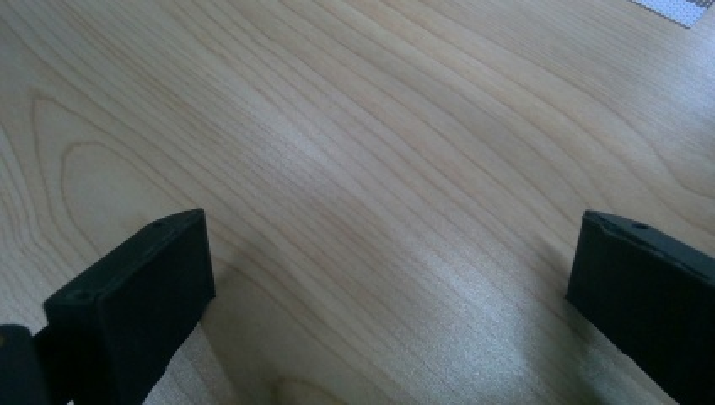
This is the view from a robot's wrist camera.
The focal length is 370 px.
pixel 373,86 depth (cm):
12.8
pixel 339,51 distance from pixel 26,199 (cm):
11.1
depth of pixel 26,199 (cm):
10.8
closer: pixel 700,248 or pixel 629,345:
pixel 629,345
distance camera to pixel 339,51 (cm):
13.6
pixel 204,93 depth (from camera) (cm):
12.7
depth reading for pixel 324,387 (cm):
8.8
